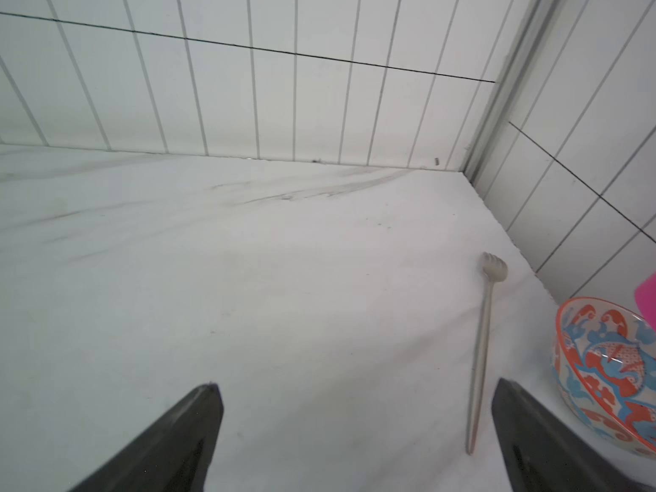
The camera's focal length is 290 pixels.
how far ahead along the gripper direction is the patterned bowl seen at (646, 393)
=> 0.088 meters.
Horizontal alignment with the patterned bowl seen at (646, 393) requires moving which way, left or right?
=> Right.
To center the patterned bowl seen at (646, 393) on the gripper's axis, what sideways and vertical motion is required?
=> Right: 0.224 meters and down: 0.113 meters.
